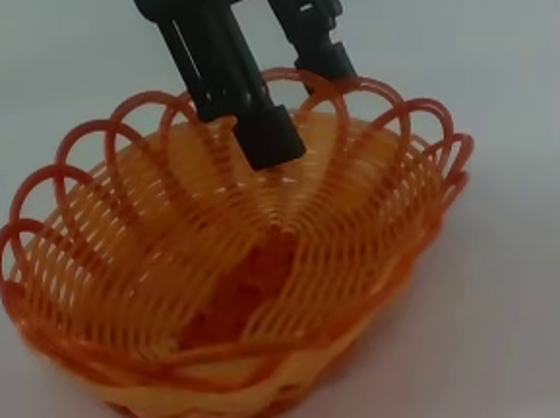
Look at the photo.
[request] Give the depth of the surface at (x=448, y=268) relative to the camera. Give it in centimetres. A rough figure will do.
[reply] 40 centimetres
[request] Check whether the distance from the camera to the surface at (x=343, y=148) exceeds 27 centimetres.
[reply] Yes
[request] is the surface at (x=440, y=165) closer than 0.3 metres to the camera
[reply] No
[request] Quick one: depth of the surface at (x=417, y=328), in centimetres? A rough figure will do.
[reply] 36 centimetres
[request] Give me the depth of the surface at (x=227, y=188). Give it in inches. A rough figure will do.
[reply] 16 inches
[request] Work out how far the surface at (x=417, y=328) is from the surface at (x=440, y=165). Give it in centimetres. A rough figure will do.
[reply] 7 centimetres
